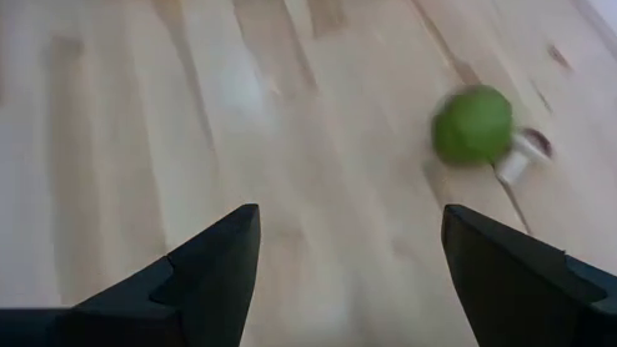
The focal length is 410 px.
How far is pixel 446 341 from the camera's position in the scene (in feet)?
0.75

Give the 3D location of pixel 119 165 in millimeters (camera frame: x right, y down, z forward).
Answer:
(-139, -6, 302)

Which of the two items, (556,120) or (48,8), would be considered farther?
(48,8)

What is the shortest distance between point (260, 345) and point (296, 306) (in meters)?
0.03

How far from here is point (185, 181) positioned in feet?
0.95

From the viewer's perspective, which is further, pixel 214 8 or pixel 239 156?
pixel 214 8

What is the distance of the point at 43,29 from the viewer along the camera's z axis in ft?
1.20

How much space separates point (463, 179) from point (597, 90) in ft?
0.39

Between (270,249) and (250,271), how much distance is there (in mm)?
169

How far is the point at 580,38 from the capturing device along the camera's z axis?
288 mm

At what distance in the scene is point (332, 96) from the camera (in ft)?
0.98

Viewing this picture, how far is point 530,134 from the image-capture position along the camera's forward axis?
245 mm

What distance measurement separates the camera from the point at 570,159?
0.841ft

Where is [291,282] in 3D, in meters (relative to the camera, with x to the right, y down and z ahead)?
(-0.010, 0.067, 0.253)

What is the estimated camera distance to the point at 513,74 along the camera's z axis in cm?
28.4

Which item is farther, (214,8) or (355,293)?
(214,8)

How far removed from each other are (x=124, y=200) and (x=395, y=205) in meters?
0.19

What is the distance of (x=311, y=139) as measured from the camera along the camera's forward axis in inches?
11.35

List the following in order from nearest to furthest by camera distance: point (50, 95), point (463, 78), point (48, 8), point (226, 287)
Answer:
point (226, 287) → point (463, 78) → point (50, 95) → point (48, 8)

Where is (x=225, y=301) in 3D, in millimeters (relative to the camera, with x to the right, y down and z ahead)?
(-16, 25, 80)

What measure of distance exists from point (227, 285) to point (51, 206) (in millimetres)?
275

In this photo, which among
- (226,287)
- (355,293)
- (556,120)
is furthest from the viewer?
(556,120)

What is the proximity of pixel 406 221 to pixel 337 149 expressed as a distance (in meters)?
0.07
